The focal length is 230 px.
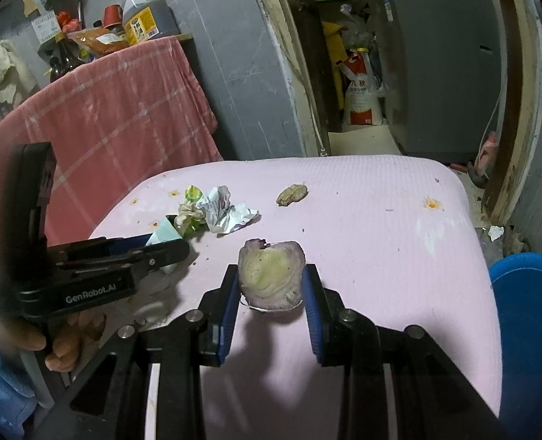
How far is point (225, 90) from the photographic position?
0.546m

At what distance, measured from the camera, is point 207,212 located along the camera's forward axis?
0.631 feet

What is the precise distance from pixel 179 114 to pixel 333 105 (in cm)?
108.5

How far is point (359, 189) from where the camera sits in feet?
0.604

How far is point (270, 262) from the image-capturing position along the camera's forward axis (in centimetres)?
11.5

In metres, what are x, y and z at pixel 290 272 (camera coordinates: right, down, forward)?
(0.010, 0.027, 0.115)

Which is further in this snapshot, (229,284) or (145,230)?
(145,230)

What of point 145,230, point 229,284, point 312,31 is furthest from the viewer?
point 312,31

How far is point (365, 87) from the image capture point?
1.136m

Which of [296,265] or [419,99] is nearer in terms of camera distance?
[296,265]

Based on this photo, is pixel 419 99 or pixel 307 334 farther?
pixel 419 99

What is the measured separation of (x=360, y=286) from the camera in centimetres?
12.3

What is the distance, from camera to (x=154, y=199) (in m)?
0.268

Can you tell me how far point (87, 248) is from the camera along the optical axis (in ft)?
0.499

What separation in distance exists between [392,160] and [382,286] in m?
0.143

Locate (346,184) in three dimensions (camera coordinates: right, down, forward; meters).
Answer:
(0.067, -0.032, 0.195)

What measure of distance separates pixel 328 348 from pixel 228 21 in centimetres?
63.1

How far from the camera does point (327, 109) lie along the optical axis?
49.36 inches

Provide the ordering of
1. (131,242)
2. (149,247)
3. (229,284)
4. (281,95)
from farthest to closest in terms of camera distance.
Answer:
(281,95) > (131,242) > (149,247) > (229,284)

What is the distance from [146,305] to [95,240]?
82 mm

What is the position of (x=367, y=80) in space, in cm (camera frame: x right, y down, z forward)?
(58.5, -84.0, 110.9)

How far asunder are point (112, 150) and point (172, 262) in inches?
11.33

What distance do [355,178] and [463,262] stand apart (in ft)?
0.395
